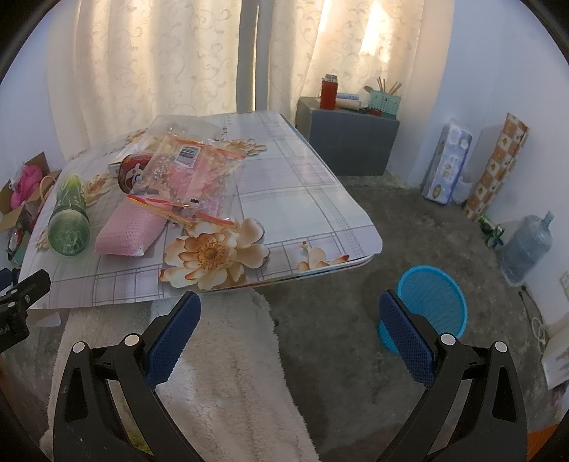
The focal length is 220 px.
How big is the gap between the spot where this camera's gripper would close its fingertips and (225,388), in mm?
108

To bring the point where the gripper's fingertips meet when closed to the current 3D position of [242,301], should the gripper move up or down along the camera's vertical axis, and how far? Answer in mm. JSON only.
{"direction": "down", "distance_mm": 32}

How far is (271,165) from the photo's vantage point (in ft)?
1.217

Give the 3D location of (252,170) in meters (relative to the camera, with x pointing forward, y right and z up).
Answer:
(0.355, -0.064, 0.108)

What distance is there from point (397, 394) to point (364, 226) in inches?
22.86

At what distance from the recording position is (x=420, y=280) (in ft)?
1.901

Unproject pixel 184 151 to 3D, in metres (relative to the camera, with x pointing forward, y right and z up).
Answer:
(0.264, -0.146, 0.116)

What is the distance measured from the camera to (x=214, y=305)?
0.199m

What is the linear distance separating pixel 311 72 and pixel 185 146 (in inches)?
44.78

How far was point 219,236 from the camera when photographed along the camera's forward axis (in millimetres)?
246

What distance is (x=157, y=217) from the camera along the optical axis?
0.227 meters

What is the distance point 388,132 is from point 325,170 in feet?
3.237

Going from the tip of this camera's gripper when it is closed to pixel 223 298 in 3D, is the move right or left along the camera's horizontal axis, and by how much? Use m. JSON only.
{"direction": "left", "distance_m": 0.067}

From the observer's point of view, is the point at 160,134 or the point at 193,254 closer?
the point at 193,254

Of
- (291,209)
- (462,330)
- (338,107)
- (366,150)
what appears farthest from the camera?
(366,150)

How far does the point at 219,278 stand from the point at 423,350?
0.191m

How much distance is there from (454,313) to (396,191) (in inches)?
35.55

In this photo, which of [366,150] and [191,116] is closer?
[191,116]

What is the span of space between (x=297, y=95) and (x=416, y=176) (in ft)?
2.951

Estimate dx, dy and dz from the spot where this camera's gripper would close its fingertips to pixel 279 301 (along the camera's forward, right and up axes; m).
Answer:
(0.558, -0.036, -0.174)

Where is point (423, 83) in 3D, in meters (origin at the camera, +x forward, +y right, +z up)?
(0.889, 0.779, 0.893)

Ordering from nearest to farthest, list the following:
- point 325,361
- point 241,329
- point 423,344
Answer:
1. point 423,344
2. point 241,329
3. point 325,361

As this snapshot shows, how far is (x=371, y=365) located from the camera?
55.0 cm

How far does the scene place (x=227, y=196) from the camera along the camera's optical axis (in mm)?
302

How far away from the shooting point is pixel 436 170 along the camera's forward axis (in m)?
1.074

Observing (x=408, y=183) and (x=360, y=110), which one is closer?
(x=360, y=110)

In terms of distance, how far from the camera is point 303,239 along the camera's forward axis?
25.4 cm
